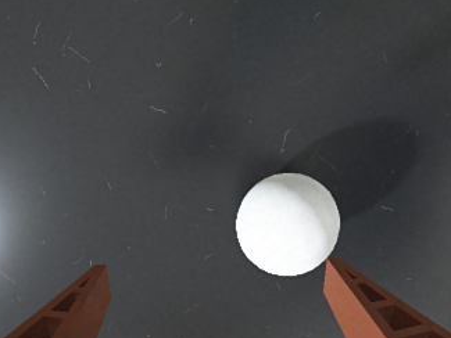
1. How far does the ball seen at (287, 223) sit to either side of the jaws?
right by 4.1 centimeters
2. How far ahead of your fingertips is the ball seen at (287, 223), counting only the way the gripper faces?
6.1 centimeters
